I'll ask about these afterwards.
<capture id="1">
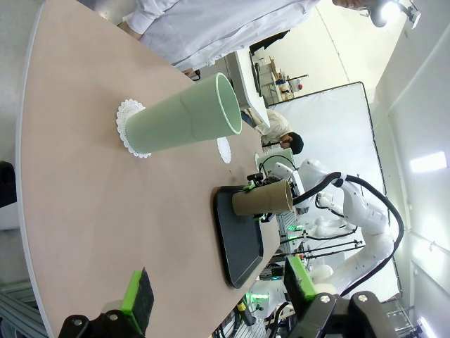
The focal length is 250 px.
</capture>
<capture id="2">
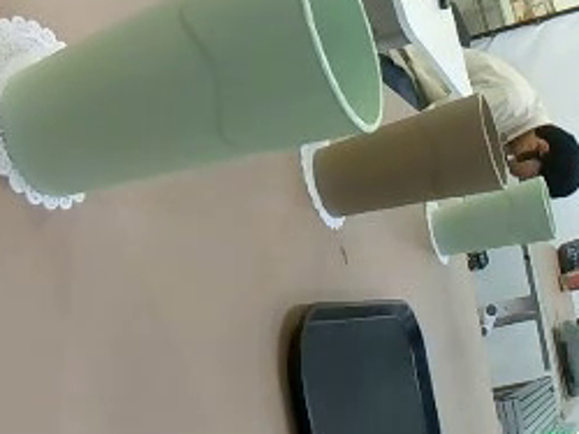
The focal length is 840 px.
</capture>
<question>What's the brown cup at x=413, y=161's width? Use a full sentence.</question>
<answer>Edge to edge, the brown cup at x=413, y=161 spans 7.1 cm.</answer>
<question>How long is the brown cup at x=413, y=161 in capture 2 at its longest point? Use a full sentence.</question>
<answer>At full length, the brown cup at x=413, y=161 in capture 2 measures close to 16.4 cm.</answer>
